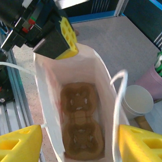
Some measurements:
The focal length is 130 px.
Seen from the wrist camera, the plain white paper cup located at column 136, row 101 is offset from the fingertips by 16.4 cm to the right.
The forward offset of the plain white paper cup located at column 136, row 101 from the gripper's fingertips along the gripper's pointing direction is 24.4 cm.
